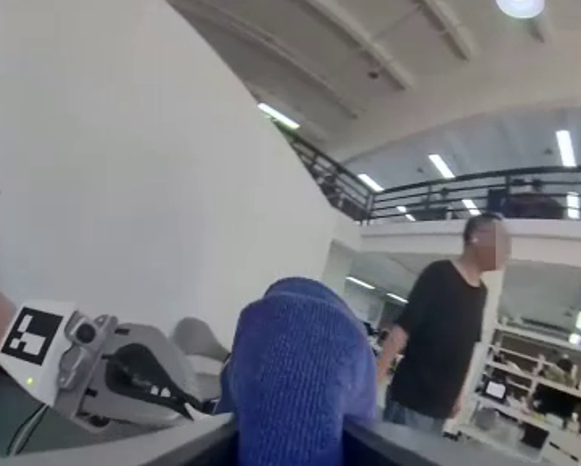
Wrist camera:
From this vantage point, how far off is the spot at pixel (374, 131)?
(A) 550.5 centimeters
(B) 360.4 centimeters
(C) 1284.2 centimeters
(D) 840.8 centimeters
(A) 550.5 centimeters
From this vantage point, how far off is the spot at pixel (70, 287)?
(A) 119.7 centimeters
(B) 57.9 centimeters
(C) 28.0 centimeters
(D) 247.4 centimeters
(A) 119.7 centimeters
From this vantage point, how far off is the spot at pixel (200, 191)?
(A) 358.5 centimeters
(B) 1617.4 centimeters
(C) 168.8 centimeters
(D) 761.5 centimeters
(C) 168.8 centimeters
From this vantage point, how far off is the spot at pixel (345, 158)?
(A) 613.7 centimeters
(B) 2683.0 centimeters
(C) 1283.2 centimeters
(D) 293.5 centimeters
(A) 613.7 centimeters
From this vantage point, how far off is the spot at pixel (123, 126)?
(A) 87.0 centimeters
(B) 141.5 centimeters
(B) 141.5 centimeters
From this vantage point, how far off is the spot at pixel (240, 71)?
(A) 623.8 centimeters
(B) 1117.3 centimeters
(A) 623.8 centimeters
